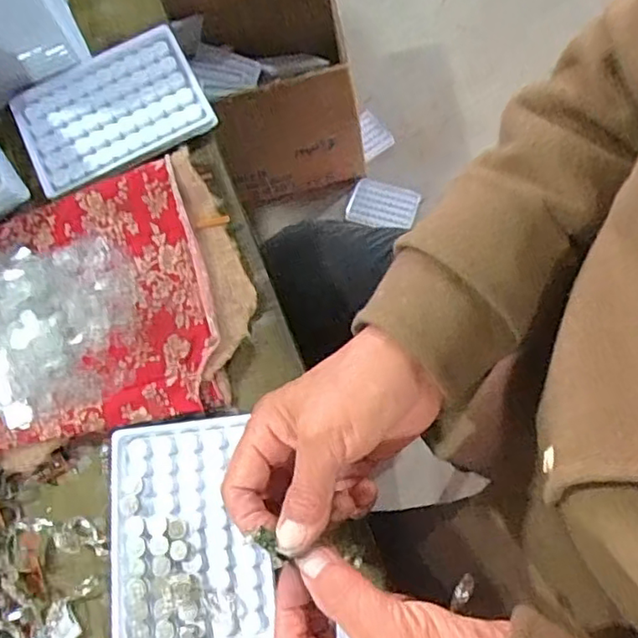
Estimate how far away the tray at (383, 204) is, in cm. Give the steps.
Endpoints: (349, 198), (416, 215)
Actual span ≈ 13.8 cm
Span in the image = √((416 − 349)² + (215 − 198)²) = 69 px
Focal length ≈ 610 px
Depth = focal length × actual span / span in the image = 610 × 13.8 / 69 = 122.0 cm
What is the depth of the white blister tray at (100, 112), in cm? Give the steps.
Endpoints: (27, 152), (194, 74)
Actual span ≈ 13.5 cm
Span in the image = √((194 − 27)² + (152 − 74)²) = 184 px
Depth = focal length × actual span / span in the image = 610 × 13.5 / 184 = 44.8 cm
